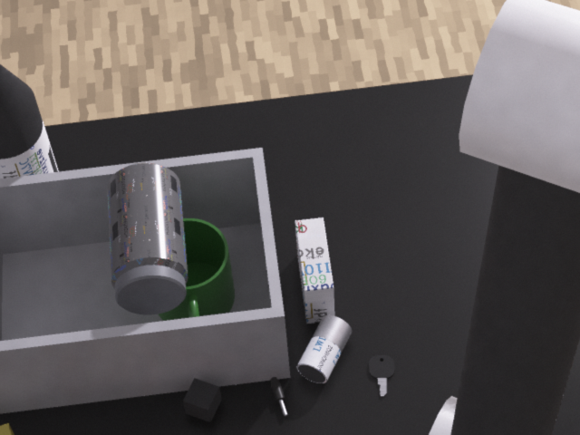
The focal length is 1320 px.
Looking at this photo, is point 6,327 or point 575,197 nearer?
point 575,197

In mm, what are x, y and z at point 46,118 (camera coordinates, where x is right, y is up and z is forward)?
(-498, 203, 2712)

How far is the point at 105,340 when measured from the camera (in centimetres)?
122.4

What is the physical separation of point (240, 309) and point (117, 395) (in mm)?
156

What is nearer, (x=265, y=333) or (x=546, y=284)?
(x=546, y=284)

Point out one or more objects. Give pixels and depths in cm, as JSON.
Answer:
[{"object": "plug", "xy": [278, 393], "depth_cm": 130.3}, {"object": "battery", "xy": [324, 349], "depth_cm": 130.3}]

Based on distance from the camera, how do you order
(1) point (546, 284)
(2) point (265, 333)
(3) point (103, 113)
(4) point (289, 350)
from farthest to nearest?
1. (3) point (103, 113)
2. (4) point (289, 350)
3. (2) point (265, 333)
4. (1) point (546, 284)

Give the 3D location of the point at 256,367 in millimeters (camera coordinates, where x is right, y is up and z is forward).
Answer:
(-32, -147, 1299)

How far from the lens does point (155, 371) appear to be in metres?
1.282

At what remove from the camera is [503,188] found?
786 mm

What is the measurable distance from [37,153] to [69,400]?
24.8 cm

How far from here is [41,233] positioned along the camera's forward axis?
1.399m

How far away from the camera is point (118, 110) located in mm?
2715

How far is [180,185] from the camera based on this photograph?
1.358m

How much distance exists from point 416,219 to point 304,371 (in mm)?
226

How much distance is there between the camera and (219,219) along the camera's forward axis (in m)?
1.416

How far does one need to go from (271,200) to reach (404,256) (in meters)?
0.162

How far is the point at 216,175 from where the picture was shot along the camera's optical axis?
1352 millimetres
